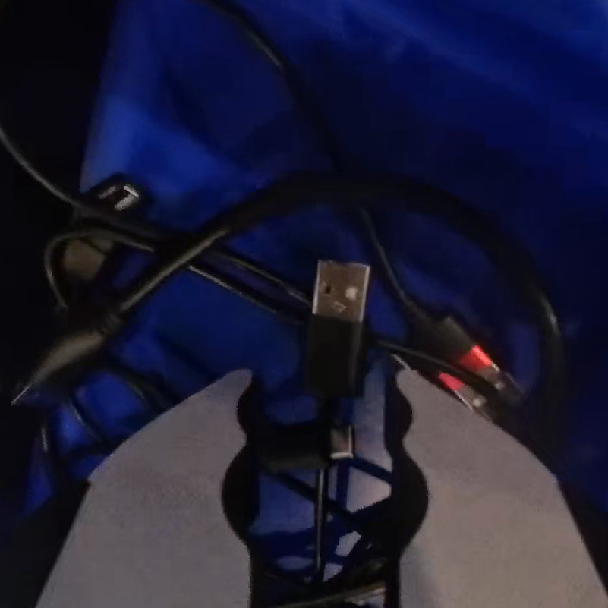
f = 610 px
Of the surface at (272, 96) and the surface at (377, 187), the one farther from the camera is the surface at (272, 96).
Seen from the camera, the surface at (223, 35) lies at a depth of 146 millimeters.
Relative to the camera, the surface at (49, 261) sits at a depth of 155 millimeters.
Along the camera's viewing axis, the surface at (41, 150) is 145 millimeters out.
